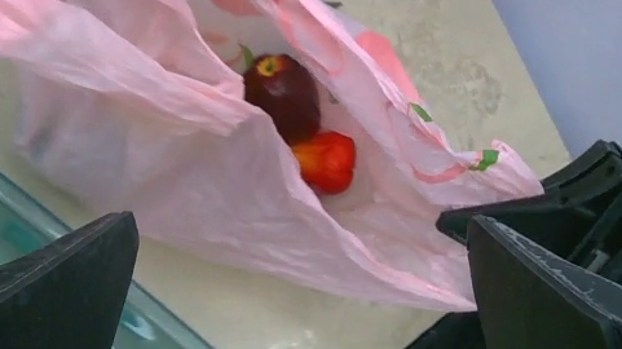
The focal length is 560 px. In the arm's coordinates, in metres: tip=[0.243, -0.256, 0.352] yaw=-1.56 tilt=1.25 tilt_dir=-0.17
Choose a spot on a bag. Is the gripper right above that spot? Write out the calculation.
Bag: at (170, 172)
Spot straight below the gripper: (100, 304)
Gap right in the image ≈ 0.014 m
Gap up in the image ≈ 0.075 m
Image right, in the arm's axes = (cos(yaw), sin(yaw)) = (cos(-1.56), sin(-1.56)) = (0.011, -1.000)
Image up, in the arm's axes = (-sin(yaw), cos(yaw)) = (1.000, 0.011)
Move = gap right × image right + gap up × image up = 0.014 × (0.011, -1.000) + 0.075 × (1.000, 0.011) = (0.075, -0.013) m
New position = tip + move = (0.243, -0.256) + (0.075, -0.013) = (0.318, -0.269) m
Length of the move = √(0.075² + (-0.013)²) = 0.076 m
Lined up (within 0.02 m)? 0.076 ≥ 0.02, so no
